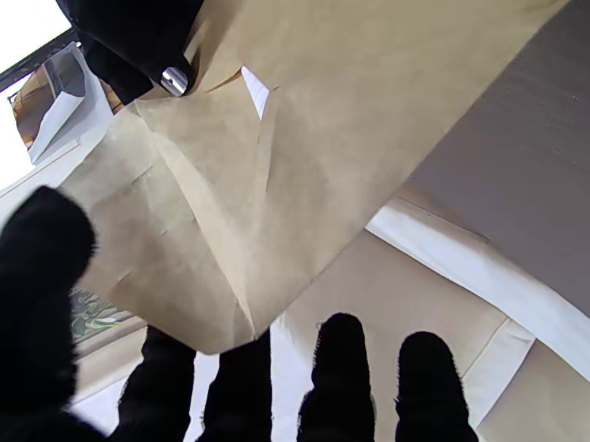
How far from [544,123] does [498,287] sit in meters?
0.201

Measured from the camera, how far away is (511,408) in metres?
0.409

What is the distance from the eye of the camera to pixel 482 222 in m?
0.534

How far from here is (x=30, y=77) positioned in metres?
2.351

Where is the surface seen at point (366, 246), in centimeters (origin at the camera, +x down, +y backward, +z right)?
(3.8, -60.1, 10.0)

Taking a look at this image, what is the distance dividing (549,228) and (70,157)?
3.447ft

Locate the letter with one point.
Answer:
[254, 90]

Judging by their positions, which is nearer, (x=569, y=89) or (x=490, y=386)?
(x=569, y=89)

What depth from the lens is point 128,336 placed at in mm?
582

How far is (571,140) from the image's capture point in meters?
0.370

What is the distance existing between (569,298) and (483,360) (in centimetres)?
11.5

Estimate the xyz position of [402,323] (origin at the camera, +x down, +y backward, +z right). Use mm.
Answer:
(125, -502, 128)

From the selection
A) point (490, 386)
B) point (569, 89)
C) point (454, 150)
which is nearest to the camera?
point (569, 89)

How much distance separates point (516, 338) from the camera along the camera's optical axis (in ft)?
1.499

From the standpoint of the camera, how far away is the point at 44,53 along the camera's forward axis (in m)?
2.364

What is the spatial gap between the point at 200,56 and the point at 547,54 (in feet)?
0.923

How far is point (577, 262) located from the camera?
1.424ft
